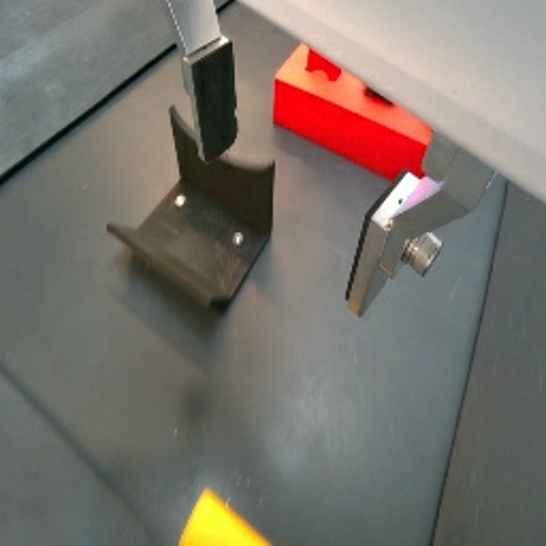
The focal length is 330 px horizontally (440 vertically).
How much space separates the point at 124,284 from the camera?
12.69 inches

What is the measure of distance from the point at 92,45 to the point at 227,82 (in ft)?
1.32

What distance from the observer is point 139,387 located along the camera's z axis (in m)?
0.28

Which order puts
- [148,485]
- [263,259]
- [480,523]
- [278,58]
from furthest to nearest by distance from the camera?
[278,58]
[263,259]
[148,485]
[480,523]

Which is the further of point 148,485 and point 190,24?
point 148,485

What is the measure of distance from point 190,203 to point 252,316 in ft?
0.41

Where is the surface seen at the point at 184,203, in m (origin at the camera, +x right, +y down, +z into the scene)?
(-0.090, -0.057, 0.362)

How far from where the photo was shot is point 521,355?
10.23 inches

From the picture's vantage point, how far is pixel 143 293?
318 mm

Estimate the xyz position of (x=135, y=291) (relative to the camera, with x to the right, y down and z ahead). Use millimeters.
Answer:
(-126, 13, 319)

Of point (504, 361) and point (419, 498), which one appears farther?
point (504, 361)

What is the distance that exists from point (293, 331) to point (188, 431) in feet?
0.36

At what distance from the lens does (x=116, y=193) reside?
37.9cm

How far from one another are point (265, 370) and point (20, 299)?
0.24 meters

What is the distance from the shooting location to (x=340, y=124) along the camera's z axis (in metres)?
0.40

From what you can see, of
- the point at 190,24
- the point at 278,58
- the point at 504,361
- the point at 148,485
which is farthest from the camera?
the point at 278,58

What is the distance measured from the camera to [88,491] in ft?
0.73

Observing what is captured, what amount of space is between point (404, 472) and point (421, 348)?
8.6cm

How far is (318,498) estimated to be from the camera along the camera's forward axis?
24.2 cm

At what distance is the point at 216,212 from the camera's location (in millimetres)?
359

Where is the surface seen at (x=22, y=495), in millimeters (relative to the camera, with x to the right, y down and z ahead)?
(-151, 103, 204)

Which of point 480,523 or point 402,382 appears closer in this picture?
point 480,523

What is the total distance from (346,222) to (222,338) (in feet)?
0.55
